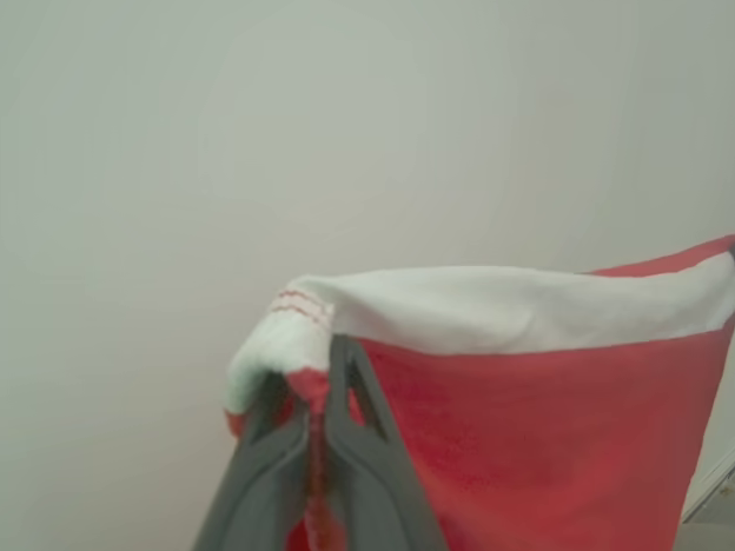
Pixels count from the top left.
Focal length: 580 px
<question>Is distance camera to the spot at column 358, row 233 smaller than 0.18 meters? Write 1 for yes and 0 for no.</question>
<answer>0</answer>
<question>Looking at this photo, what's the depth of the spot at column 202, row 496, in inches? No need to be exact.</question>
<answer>I'd say 12 inches.</answer>
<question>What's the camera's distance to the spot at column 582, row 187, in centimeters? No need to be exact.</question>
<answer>The spot at column 582, row 187 sits about 49 centimeters away.</answer>
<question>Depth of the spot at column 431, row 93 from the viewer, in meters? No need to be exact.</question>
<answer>0.35 meters from the camera.</answer>
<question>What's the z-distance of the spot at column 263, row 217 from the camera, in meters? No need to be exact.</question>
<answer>The spot at column 263, row 217 sits about 0.29 meters away.</answer>
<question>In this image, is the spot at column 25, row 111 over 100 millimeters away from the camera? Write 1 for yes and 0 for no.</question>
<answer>1</answer>
